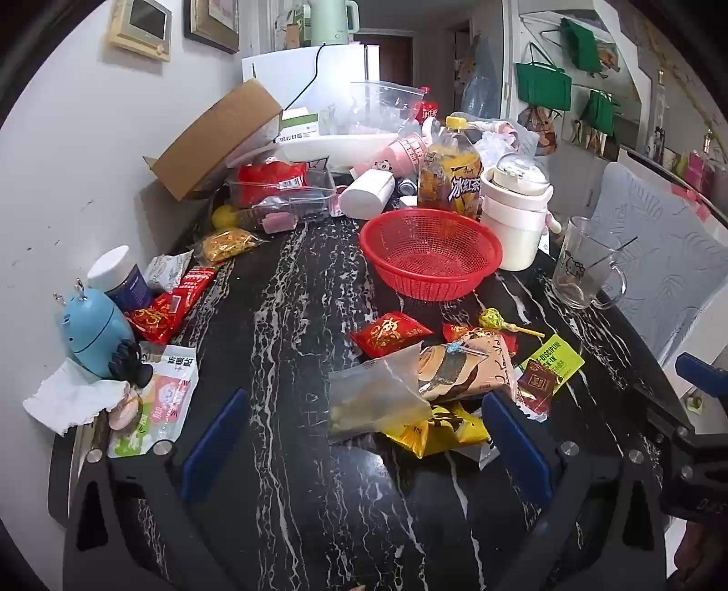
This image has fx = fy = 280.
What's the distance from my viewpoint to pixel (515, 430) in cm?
8 cm

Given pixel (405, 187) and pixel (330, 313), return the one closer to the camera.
pixel (330, 313)

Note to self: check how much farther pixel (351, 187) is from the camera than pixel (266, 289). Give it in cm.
11 cm

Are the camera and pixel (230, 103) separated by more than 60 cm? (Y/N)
N

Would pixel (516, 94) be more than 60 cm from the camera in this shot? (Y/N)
Y

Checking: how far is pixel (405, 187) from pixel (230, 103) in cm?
40 cm

